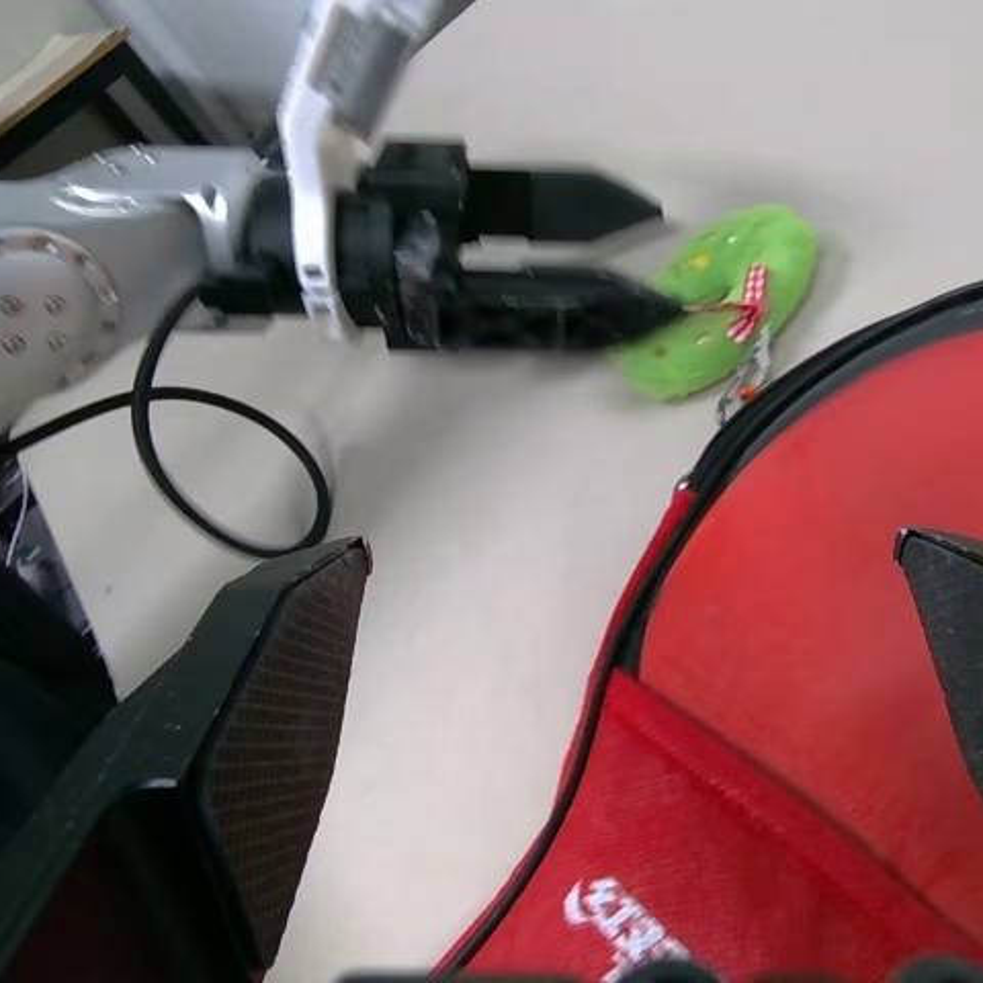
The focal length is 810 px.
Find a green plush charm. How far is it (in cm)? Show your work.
Location: (742, 271)
Edges: (633, 387), (801, 219)
Size in the image = sqrt((801 - 633)**2 + (387 - 219)**2) = 238 px
Physical size ~ 7.7 cm
Distance from the camera = focal length * physical size / size in the image = 810 * 7.7 / 238 = 26.2 cm
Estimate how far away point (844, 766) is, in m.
0.17
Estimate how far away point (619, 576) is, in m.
0.23
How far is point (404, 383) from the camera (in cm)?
32.4
